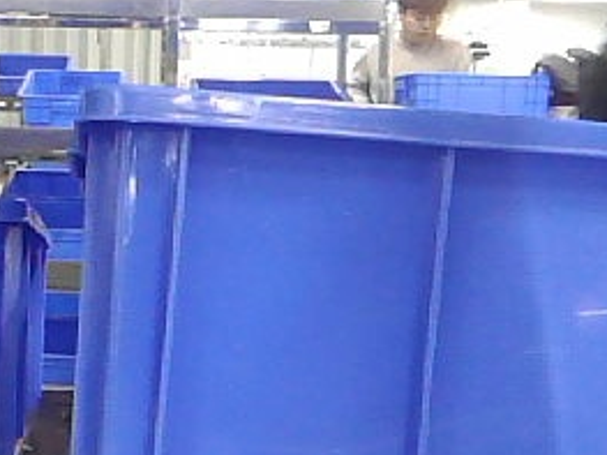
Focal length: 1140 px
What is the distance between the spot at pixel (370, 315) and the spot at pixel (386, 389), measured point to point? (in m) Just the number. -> 0.031
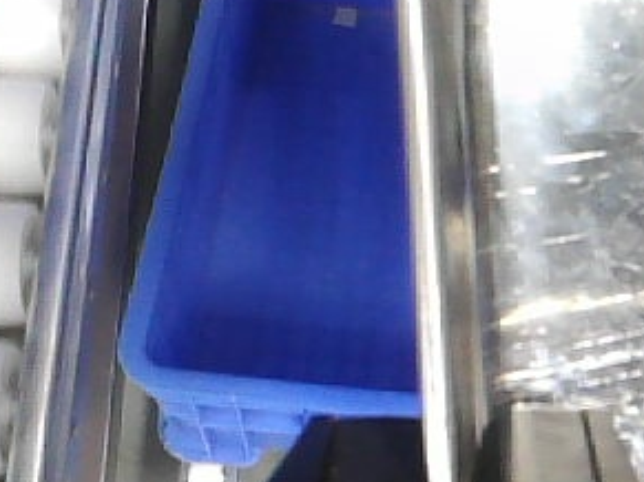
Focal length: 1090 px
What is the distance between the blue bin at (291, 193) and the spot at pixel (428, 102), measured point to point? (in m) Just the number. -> 0.694
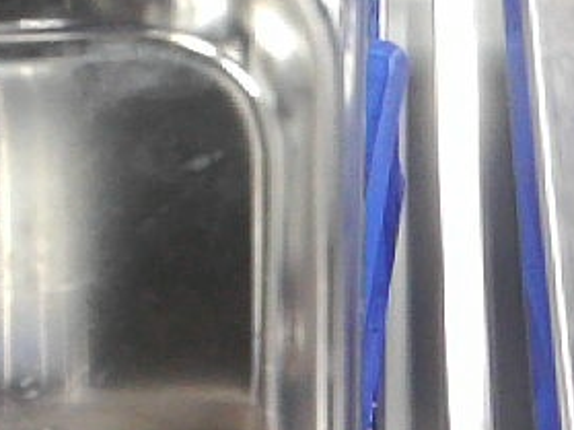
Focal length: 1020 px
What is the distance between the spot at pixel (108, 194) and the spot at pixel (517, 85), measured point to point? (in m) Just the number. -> 0.137
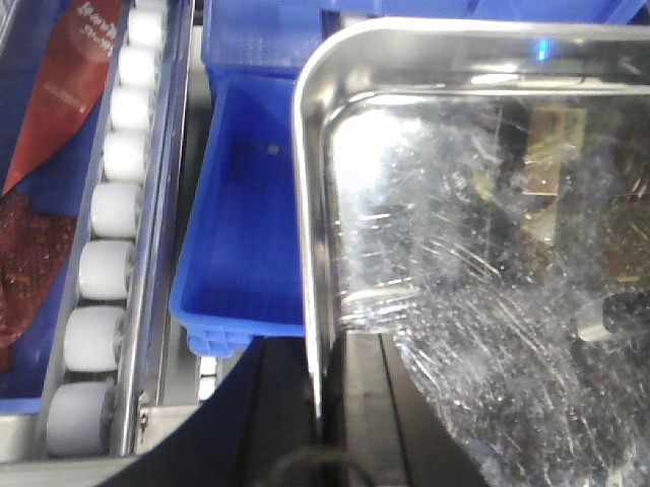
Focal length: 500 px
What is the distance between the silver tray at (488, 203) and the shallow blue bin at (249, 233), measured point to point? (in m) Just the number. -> 0.666
